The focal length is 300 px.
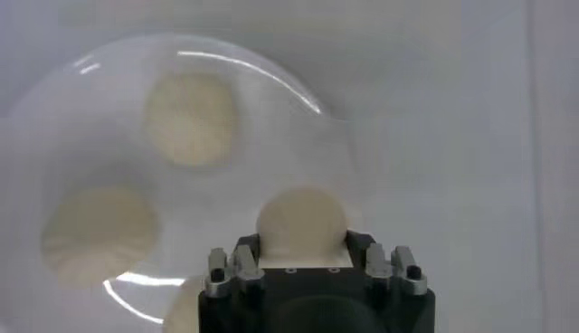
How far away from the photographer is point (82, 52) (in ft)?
0.855

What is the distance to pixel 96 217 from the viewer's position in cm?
25.7

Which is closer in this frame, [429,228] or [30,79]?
[30,79]

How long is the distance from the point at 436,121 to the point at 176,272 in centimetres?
32.2

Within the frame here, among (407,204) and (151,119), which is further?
(407,204)

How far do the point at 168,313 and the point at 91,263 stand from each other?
0.081m

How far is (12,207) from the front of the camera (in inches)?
9.21

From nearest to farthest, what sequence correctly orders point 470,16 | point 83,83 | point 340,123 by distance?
point 83,83 → point 340,123 → point 470,16

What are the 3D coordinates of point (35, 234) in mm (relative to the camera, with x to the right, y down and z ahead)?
(-210, 51, 242)

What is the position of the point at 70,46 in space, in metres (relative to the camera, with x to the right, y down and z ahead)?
(-0.194, -0.110, 0.258)

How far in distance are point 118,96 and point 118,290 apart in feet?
0.561

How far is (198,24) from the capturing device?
0.284 meters

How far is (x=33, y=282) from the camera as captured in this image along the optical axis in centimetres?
24.3

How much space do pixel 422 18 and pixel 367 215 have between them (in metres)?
0.234

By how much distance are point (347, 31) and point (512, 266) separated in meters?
0.354

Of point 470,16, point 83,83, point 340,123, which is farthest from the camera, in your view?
point 470,16

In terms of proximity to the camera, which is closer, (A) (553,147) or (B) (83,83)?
(B) (83,83)

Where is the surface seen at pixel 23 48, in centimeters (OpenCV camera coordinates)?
(-22.8, -10.5, 25.0)

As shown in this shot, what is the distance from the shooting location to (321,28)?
312 millimetres

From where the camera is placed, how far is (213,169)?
28.2 centimetres

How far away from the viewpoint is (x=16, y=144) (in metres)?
0.231

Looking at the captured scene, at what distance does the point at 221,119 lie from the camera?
27.9 centimetres

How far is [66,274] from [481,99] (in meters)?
0.471
